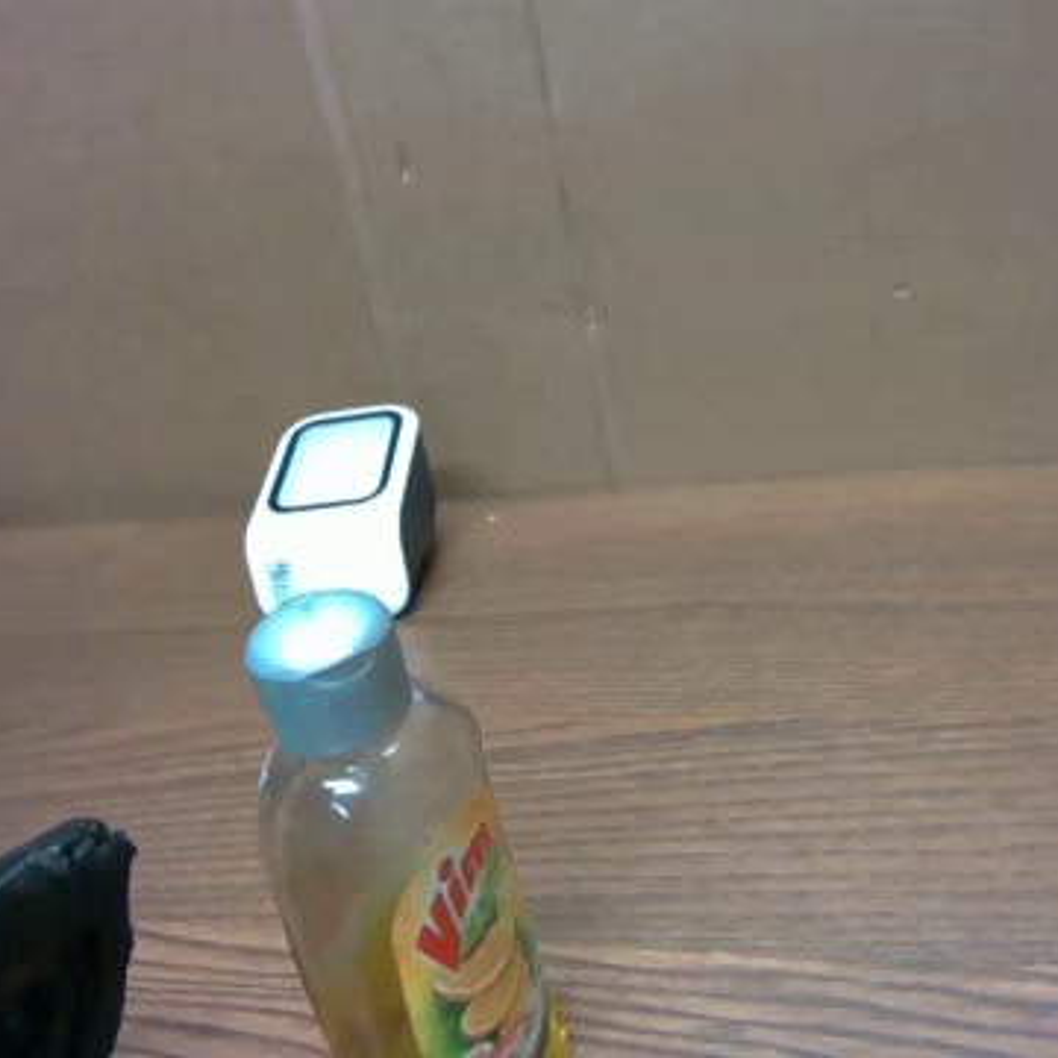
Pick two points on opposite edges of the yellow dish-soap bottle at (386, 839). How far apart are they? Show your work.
Actual size ≈ 5.4 cm
Endpoints: (268, 875), (496, 807)
Size in pixels = √((496 − 268)² + (875 − 807)²) = 238 px
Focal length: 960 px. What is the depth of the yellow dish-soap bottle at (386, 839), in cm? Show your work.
Depth = focal length × actual size / size in pixels = 960 × 5.4 / 238 = 21.8 cm
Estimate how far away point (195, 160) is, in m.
0.62
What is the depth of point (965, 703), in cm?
39.8
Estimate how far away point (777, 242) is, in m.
0.57
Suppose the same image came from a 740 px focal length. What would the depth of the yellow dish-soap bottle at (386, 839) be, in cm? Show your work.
Depth = focal length × actual size / size in pixels = 740 × 5.4 / 238 = 16.8 cm
